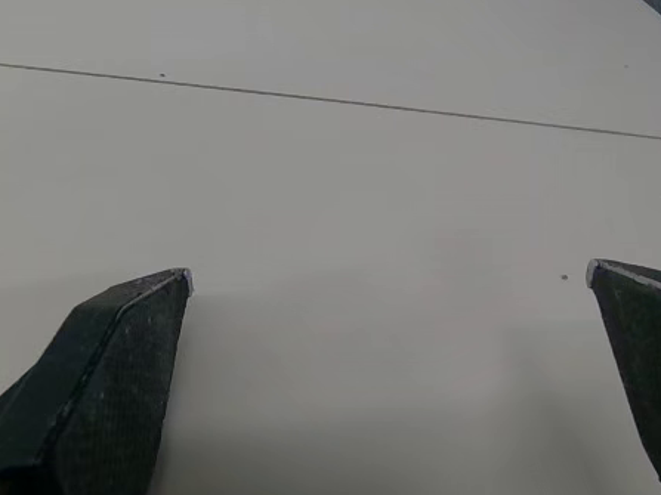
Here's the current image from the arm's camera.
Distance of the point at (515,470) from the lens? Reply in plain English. Roughly 10.8 cm.
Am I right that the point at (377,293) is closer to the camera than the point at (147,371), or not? No.
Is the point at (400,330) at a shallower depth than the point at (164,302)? No.
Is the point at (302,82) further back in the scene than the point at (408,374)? Yes.
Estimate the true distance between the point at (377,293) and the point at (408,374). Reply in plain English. ~2.1 cm
